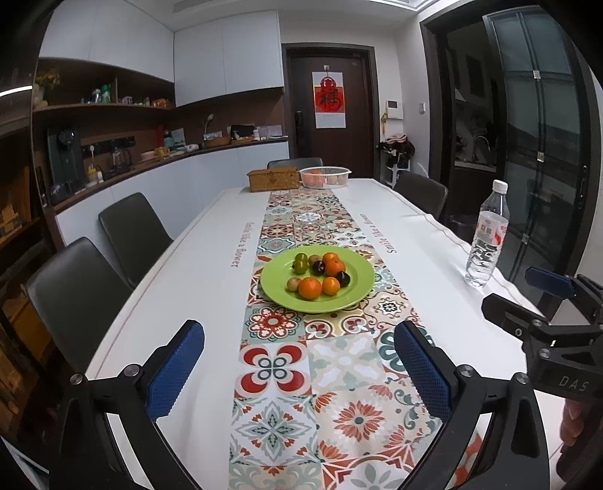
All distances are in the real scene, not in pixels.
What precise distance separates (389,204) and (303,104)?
1910 mm

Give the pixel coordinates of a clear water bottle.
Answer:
(486, 236)

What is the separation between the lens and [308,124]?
2208 mm

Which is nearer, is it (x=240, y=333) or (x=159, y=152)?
(x=240, y=333)

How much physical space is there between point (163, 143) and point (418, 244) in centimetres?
246.5

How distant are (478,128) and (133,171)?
3.512 m

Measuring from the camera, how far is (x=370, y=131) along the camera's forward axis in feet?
7.305

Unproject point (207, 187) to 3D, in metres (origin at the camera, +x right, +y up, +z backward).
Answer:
(-0.860, 0.642, -2.000)

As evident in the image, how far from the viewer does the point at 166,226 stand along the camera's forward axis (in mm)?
1379

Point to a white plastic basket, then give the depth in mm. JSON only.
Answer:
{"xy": [325, 176], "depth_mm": 1045}

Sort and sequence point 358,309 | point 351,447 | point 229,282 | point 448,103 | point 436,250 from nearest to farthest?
point 351,447, point 358,309, point 229,282, point 436,250, point 448,103

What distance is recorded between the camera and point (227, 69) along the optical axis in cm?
146.2

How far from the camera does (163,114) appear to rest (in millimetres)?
1645

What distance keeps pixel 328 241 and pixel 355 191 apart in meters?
0.536

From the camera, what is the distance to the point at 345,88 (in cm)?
200.0

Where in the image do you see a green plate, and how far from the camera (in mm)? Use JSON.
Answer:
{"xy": [358, 290], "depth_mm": 393}

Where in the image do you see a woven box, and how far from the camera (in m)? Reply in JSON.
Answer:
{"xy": [274, 180], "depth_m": 1.109}

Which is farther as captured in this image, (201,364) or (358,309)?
(358,309)

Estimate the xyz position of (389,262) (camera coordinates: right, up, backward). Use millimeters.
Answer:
(203, -14, -495)

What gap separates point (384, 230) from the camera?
0.638 m

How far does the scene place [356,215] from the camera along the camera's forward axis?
2.485 feet
